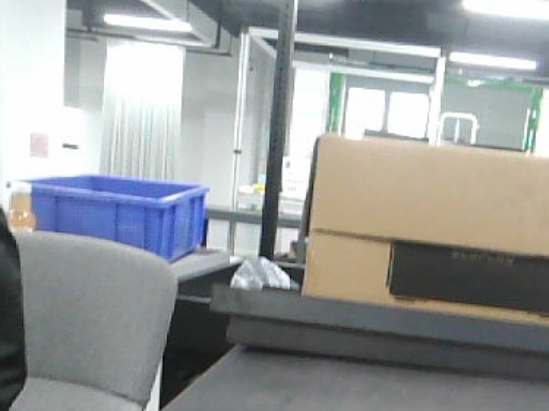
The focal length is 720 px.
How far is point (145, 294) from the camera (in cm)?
113.0
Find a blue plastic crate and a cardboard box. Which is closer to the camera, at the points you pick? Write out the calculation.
Blue plastic crate: pixel (160, 217), depth: about 144.7 cm
Cardboard box: pixel (458, 230), depth: about 96.2 cm
Depths: 96.2 < 144.7
Closer to the camera: cardboard box
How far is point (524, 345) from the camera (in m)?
1.00
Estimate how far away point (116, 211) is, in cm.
143.6
